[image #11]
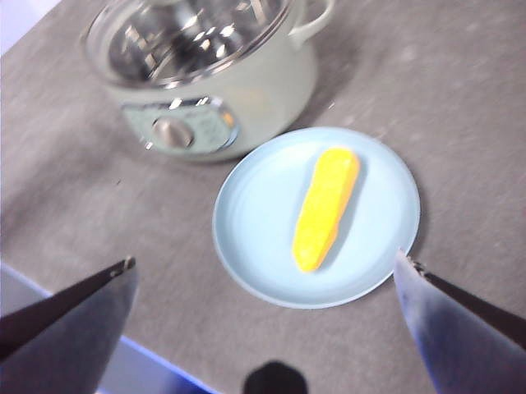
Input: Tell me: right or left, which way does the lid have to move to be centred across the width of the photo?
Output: right
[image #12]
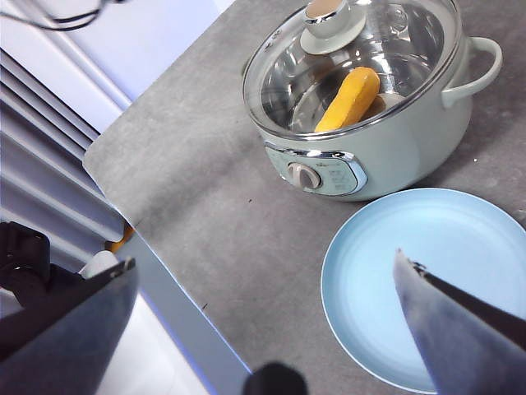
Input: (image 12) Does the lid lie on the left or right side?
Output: right
